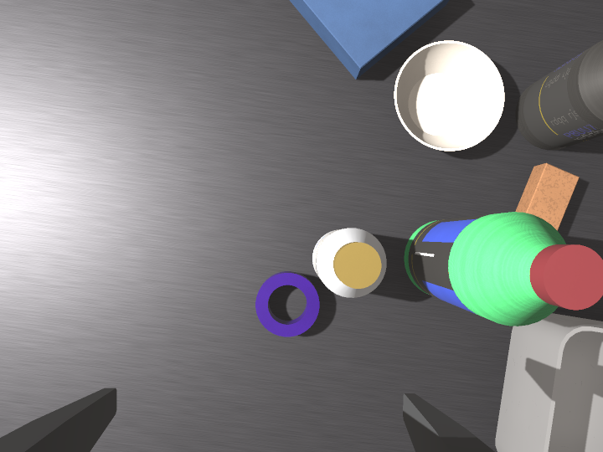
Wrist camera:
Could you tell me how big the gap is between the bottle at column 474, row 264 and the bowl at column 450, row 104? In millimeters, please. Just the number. 54
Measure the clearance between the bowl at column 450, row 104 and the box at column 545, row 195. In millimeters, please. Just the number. 54
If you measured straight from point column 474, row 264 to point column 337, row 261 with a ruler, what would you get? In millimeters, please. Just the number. 84
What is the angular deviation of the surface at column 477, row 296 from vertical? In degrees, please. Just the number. 27
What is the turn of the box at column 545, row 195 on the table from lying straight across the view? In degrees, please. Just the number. 67
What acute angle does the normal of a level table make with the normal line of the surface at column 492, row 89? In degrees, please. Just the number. 61
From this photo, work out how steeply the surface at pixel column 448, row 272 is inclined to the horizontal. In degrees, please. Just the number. 90
